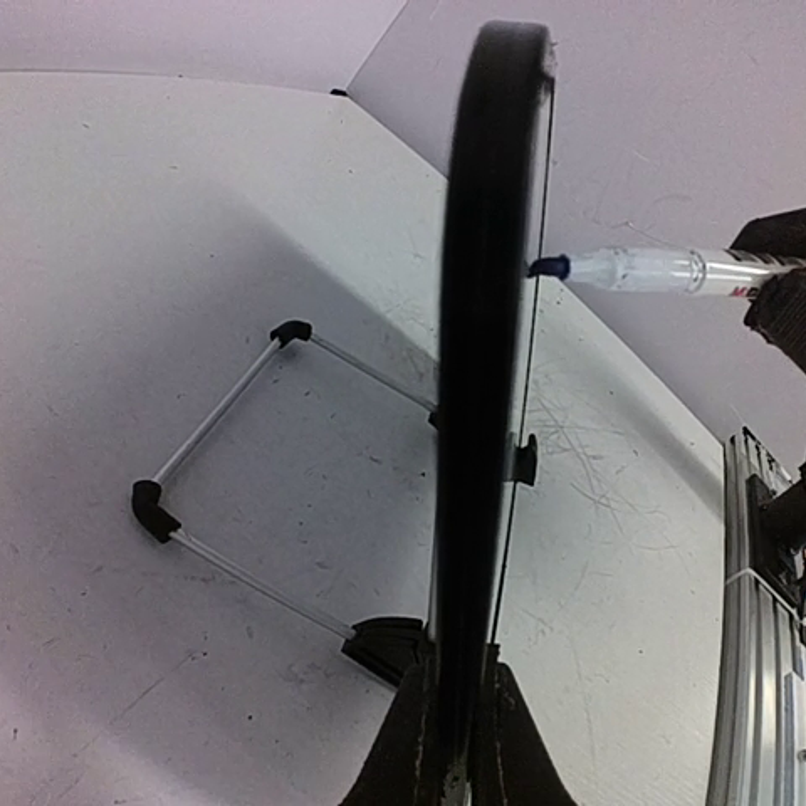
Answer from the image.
Relative to the gripper, how far over to the left or right is the marker seen at (717, 272) in cm?
Answer: 5.2 cm to the right
Based on the wrist camera, what up or down move of the end effector aligns it with the marker seen at (717, 272) in cm?
Answer: 6.3 cm up
find the forward offset of the marker seen at (717, 272) from the fingertips along the tool axis
Report lengths in cm.
Answer: ~4.6 cm
